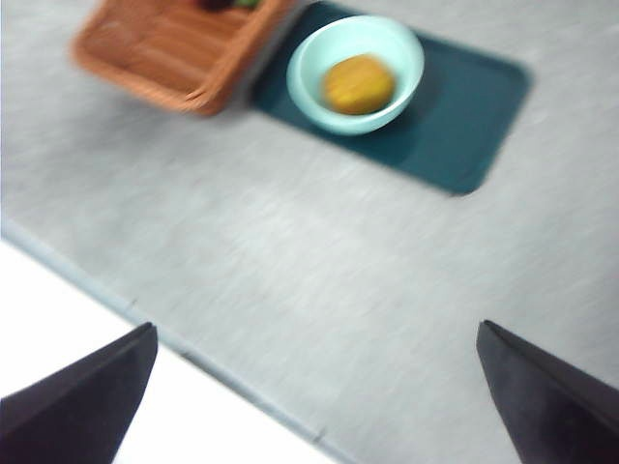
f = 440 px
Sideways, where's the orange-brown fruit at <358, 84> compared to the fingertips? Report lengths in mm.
right by 39 millimeters

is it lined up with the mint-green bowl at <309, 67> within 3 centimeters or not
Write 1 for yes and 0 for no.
0

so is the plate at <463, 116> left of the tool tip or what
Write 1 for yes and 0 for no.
0

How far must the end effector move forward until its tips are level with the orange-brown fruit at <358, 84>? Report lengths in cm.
33.4 centimeters

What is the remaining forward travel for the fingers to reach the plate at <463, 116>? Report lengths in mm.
344 millimeters

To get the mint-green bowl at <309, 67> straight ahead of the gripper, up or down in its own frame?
up

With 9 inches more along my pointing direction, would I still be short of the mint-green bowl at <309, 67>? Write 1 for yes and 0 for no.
1

